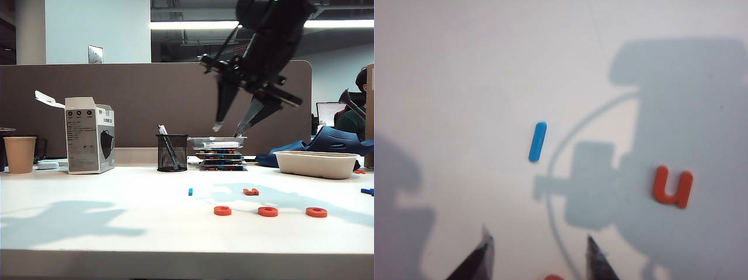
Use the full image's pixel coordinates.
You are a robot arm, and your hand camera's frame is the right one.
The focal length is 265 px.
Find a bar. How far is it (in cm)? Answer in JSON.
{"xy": [538, 142], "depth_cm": 20.9}
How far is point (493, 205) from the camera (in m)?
0.228
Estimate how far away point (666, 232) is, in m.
0.181
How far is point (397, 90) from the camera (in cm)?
26.1
